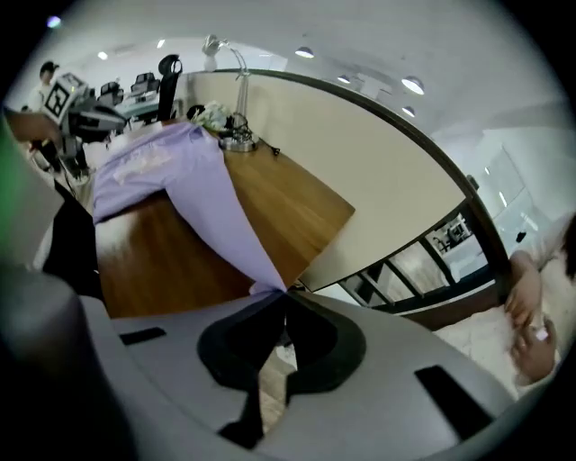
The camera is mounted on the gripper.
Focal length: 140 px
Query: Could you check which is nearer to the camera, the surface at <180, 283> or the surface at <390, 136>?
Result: the surface at <180, 283>
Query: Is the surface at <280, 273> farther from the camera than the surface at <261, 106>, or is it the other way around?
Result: the surface at <261, 106>
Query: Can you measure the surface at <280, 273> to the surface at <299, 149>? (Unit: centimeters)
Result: 40 centimeters
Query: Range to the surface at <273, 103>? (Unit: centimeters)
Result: 39 centimeters
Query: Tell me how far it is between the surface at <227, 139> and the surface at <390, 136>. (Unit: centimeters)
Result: 48 centimeters
